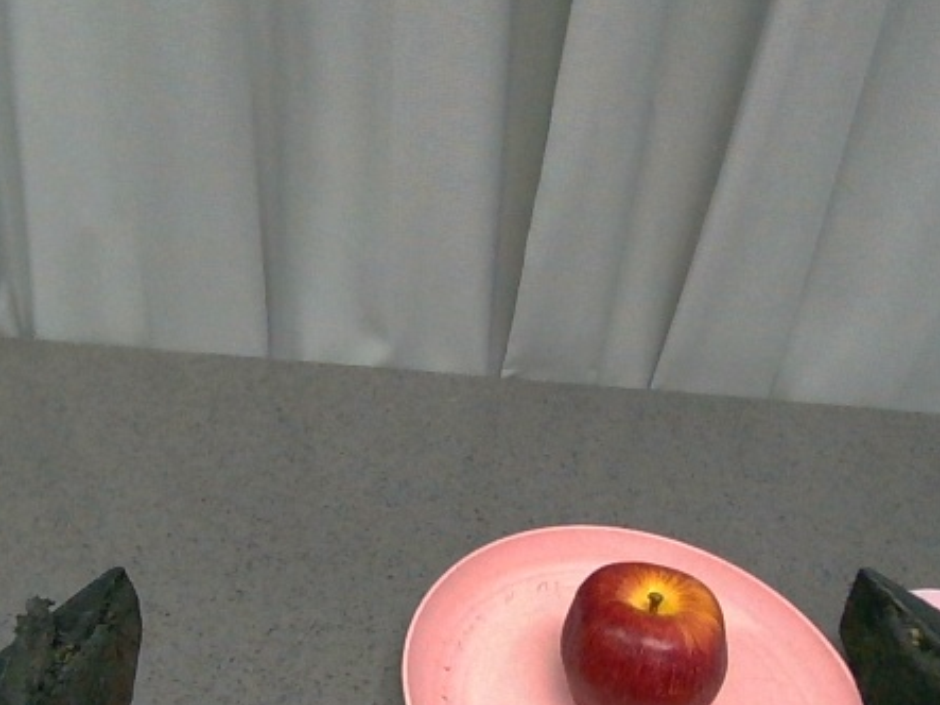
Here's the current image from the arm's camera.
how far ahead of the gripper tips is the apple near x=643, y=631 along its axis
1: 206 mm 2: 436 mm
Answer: 1
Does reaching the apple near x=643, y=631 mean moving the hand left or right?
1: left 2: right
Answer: 2
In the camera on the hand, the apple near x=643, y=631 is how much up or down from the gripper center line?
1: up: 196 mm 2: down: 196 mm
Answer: 2
